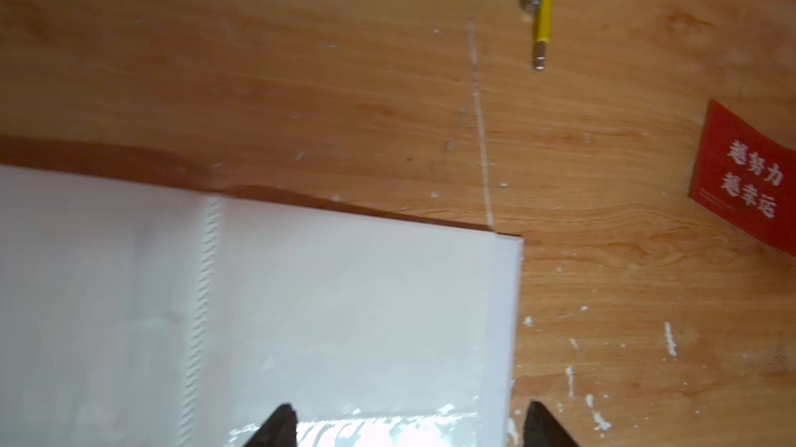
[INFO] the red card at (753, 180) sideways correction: 32.9 centimeters right.
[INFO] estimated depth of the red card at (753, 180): 31.4 centimeters.
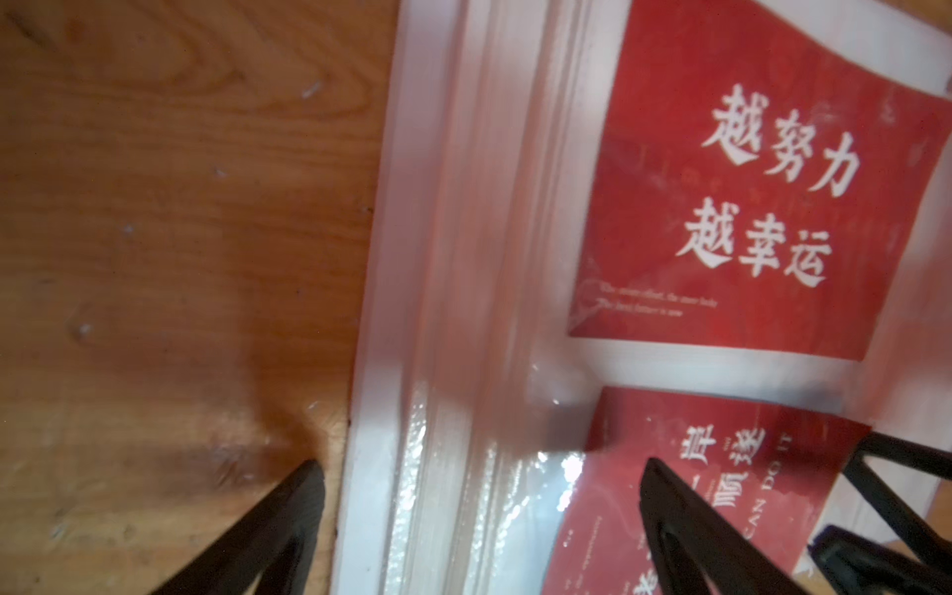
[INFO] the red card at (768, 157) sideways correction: 9.2 centimeters right.
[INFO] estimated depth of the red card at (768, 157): 10.5 centimeters.
